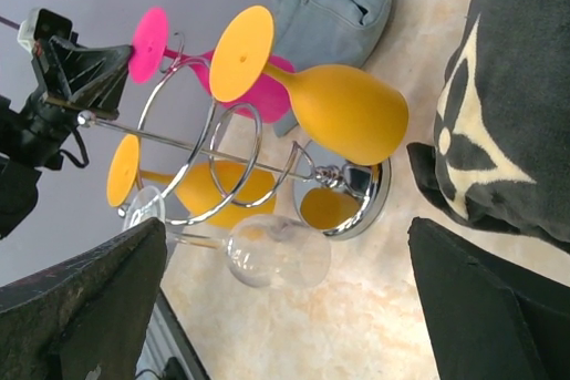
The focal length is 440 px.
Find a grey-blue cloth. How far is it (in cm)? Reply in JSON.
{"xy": [331, 8], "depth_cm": 56.5}
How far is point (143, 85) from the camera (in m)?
0.730
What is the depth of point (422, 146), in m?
0.437
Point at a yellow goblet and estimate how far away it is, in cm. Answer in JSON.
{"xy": [346, 110], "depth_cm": 36.1}
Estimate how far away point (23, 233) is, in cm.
71.6
